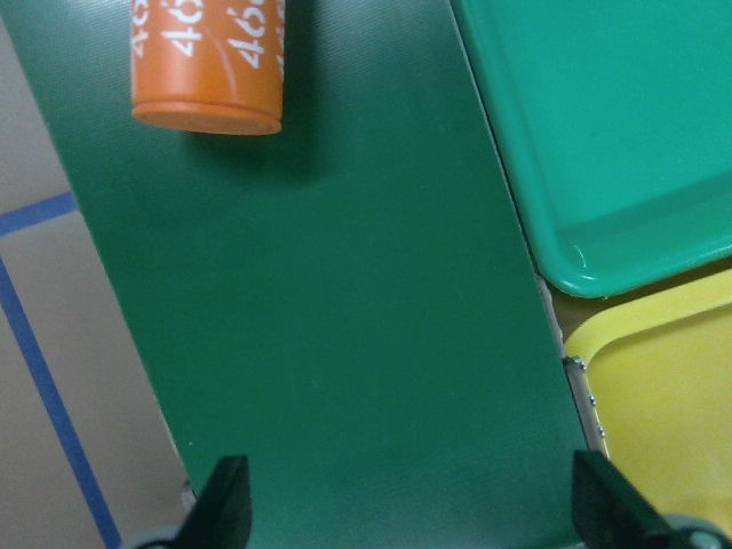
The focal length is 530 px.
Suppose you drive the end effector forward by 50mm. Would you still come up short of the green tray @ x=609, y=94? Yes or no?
yes
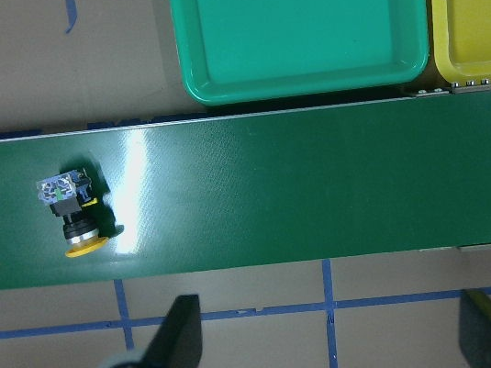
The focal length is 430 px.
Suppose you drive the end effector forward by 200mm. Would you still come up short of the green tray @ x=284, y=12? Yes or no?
yes
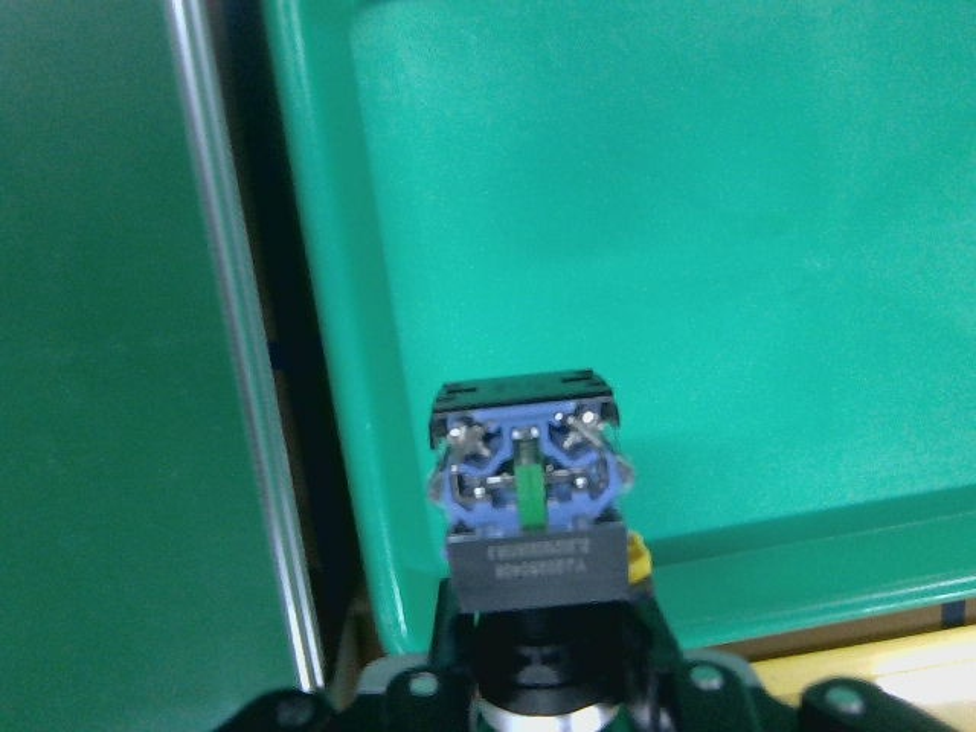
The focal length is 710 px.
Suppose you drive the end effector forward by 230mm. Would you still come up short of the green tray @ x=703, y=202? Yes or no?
no
